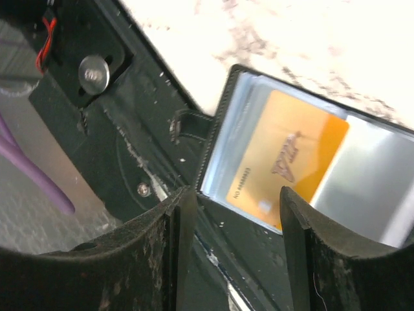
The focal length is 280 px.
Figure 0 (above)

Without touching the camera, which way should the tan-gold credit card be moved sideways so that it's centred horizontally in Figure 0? Left
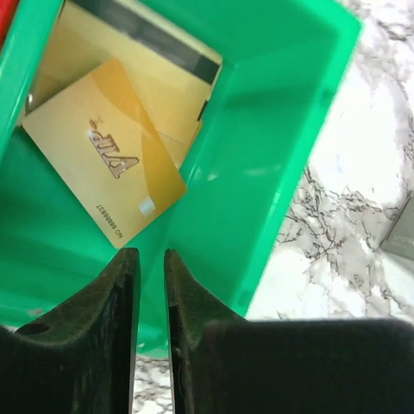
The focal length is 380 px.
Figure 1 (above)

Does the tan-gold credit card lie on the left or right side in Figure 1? Left
